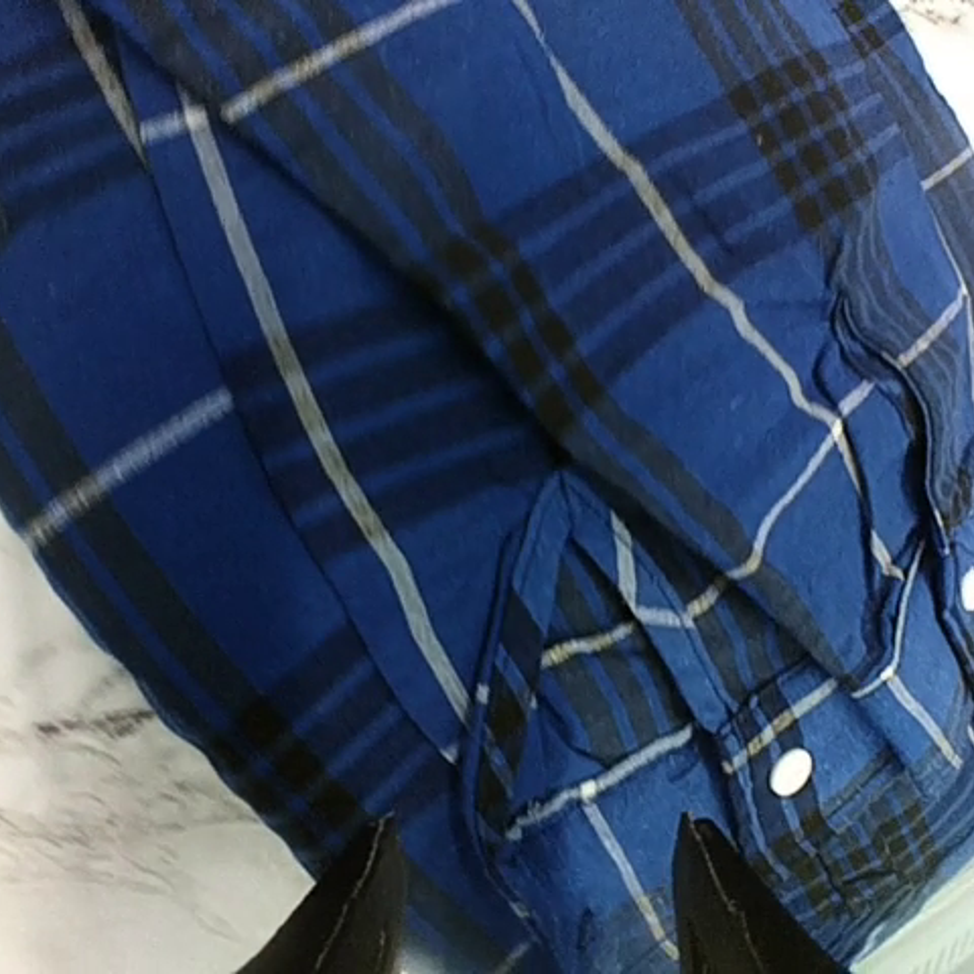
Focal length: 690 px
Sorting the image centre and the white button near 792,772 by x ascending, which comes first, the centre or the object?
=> the centre
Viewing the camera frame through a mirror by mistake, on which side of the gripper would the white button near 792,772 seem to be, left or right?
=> left
